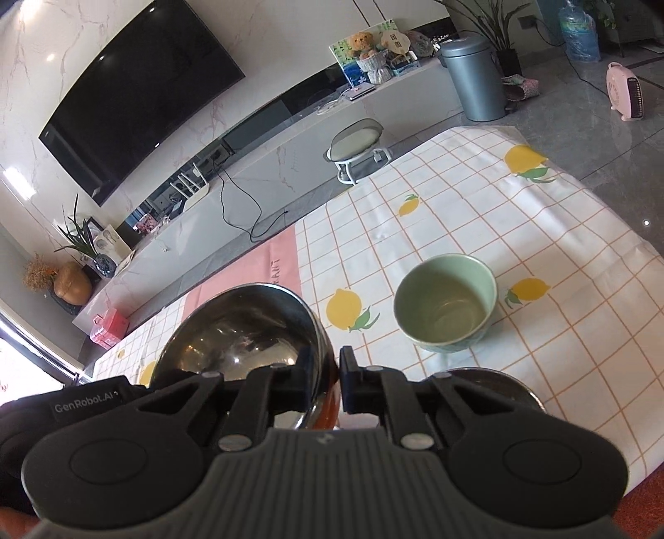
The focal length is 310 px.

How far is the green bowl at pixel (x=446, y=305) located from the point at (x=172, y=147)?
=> 171 cm.
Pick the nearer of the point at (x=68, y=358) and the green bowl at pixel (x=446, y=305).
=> The green bowl at pixel (x=446, y=305).
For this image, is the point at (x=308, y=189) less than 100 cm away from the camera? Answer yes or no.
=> No.
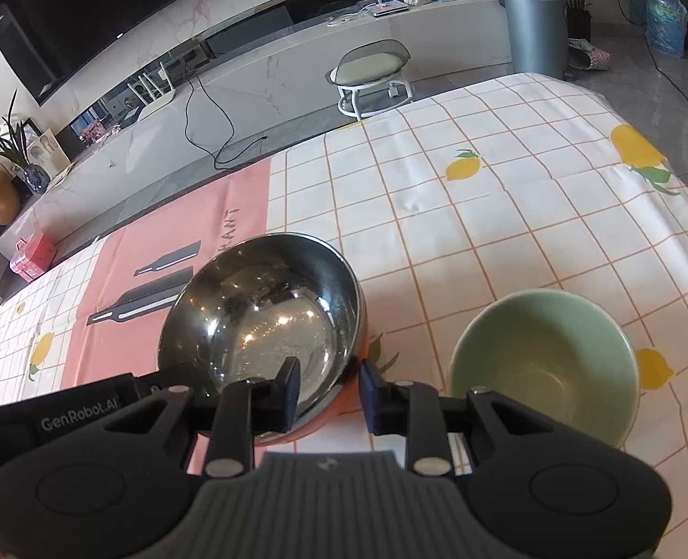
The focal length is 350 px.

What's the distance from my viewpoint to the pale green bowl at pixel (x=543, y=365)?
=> 17 cm.
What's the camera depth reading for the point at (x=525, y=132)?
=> 30 cm.
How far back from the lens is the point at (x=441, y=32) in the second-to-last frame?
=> 121 cm.
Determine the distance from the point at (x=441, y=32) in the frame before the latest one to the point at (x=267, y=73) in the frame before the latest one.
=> 98 cm.
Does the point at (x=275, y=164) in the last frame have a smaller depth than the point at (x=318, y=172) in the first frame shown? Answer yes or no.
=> Yes.
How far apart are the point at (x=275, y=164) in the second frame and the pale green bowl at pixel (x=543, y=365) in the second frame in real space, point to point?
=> 34 cm.
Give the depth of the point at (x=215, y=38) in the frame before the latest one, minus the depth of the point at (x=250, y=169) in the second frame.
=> 67 cm.
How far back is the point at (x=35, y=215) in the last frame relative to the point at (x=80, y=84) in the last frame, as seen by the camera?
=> 23 cm.
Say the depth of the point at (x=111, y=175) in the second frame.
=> 133 cm.
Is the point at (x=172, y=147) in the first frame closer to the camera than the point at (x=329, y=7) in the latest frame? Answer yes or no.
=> No.
